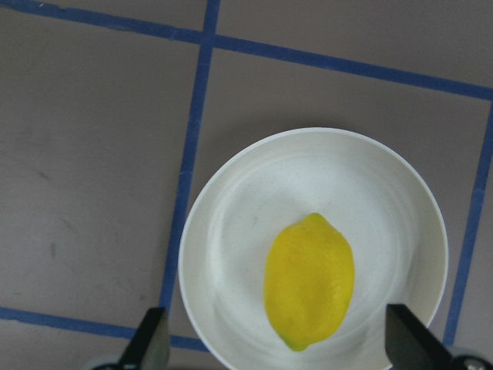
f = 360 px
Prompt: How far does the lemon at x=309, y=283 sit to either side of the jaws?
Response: 2.7 cm right

